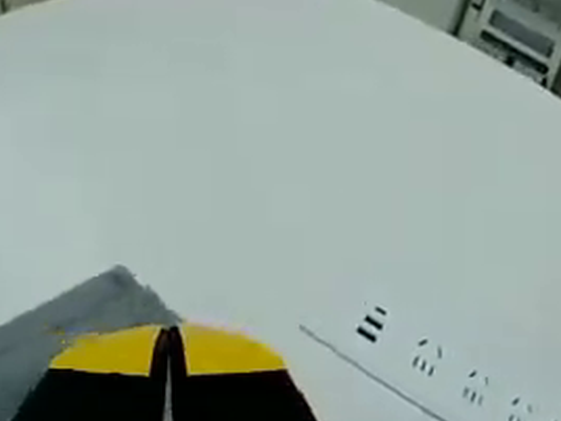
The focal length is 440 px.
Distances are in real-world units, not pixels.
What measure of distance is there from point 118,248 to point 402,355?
0.189 metres

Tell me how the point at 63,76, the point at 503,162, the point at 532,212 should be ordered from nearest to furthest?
the point at 63,76 < the point at 532,212 < the point at 503,162

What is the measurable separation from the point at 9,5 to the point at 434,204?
231.0 cm

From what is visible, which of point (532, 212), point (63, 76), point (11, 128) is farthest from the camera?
point (532, 212)

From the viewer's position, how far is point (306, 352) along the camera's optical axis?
247mm

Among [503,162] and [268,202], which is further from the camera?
[503,162]

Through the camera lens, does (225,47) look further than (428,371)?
Yes

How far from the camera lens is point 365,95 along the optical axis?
467 millimetres

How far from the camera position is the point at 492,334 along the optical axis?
28.9 centimetres

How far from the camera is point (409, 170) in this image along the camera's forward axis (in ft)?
1.283

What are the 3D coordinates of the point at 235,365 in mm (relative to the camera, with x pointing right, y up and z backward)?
(-9, -38, -105)

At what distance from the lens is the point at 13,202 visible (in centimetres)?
25.3

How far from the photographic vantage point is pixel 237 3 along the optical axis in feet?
1.863

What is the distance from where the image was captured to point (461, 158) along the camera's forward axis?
43.2cm

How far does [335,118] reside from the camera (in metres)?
0.419

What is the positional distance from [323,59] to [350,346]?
1.157 feet

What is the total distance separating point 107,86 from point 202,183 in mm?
143

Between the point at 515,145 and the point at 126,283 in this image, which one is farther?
the point at 515,145

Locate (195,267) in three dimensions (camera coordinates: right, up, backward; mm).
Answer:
(-50, -35, -266)

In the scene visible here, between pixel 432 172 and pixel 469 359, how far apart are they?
18.4 centimetres

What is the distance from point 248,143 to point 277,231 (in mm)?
91

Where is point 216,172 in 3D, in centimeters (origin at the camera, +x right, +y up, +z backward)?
(-4.7, 2.8, -32.6)

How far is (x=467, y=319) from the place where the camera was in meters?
0.293
